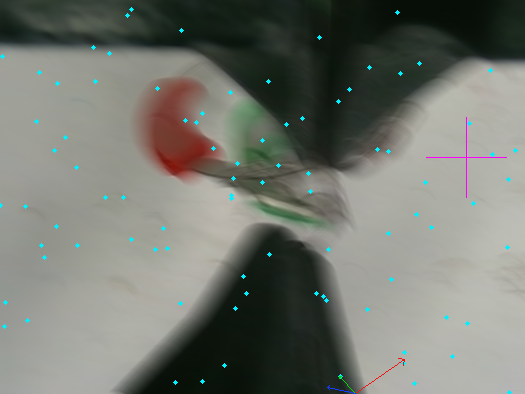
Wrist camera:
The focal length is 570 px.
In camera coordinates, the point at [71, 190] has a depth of 33.7cm.
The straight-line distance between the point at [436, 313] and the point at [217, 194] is 18.2cm.
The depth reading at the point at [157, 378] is 13.0cm.
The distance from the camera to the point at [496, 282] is 38.1cm.
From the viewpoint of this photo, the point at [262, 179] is 17.3cm away.
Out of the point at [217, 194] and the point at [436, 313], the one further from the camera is the point at [436, 313].
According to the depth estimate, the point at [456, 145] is 32.9cm from the camera.
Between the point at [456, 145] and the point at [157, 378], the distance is 25.3cm.
